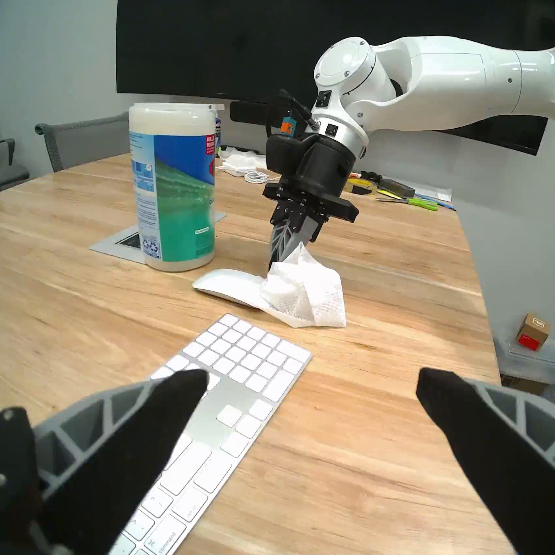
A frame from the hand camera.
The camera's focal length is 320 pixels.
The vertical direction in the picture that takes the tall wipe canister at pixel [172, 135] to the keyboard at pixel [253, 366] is down.
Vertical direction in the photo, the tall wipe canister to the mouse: down.
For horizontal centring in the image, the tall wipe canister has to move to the right.
